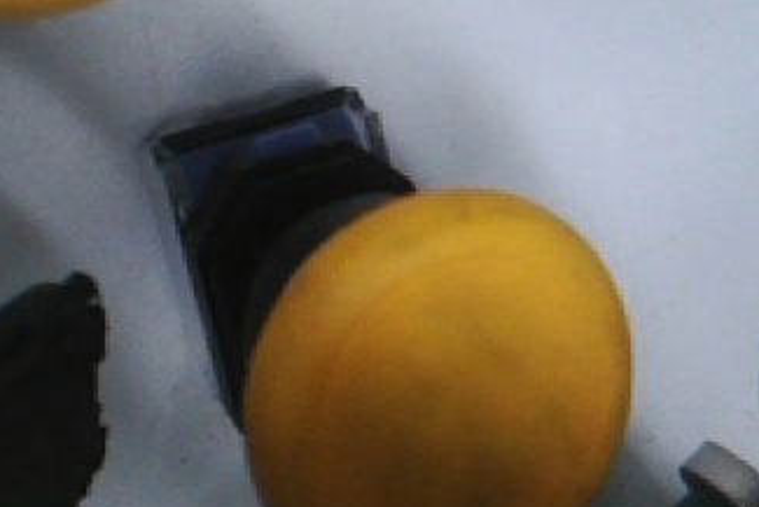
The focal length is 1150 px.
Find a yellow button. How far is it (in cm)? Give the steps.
Pixel: (437, 391)
Opposite edges: (246, 396), (629, 396)
Apparent size = 629 - 246 = 383 px
Real size: about 3.7 cm
Depth = focal length * real size / apparent size = 1150 * 3.7 / 383 = 11.1 cm
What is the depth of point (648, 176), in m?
0.201
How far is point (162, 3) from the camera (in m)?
0.165
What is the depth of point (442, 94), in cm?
18.4
